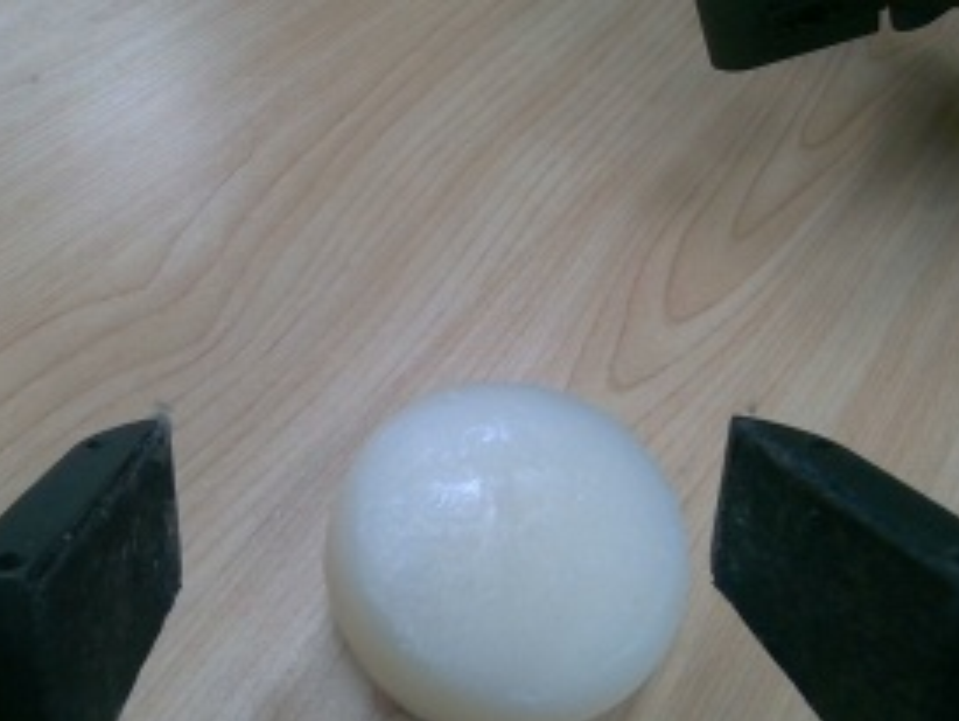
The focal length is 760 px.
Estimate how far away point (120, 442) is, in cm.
9.1
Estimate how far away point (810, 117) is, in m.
0.241
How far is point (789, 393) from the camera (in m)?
0.188
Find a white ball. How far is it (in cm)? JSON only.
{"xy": [509, 537], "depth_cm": 13.0}
